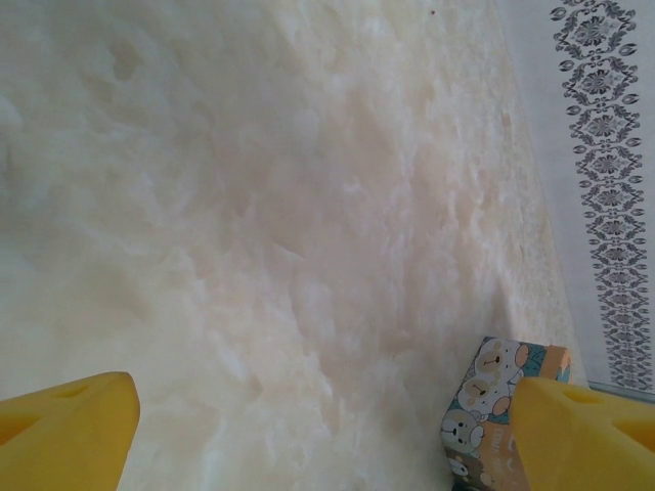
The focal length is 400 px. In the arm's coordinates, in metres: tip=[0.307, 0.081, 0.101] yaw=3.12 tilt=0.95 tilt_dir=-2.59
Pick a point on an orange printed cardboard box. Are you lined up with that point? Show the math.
Orange printed cardboard box: at (476, 434)
Spot straight below the gripper: (145, 338)
Gap right in the image ≈ 0.254 m
Gap up in the image ≈ -0.114 m
Image right, in the arm's axes = (cos(yaw), sin(yaw)) = (cos(3.12), sin(3.12)) = (-1.000, 0.022)
Image up, in the arm's axes = (-sin(yaw), cos(yaw)) = (-0.022, -1.000)
Move = gap right × image right + gap up × image up = 0.254 × (-1.000, 0.022) + (-0.114) × (-0.022, -1.000) = (-0.251, 0.120) m
Target = tip + move = (0.307, 0.081) + (-0.251, 0.120) = (0.056, 0.201) m
Length of the move = √((-0.251)² + 0.120²) = 0.278 m
Lined up (within 0.02 m)? 0.278 ≥ 0.02, so no
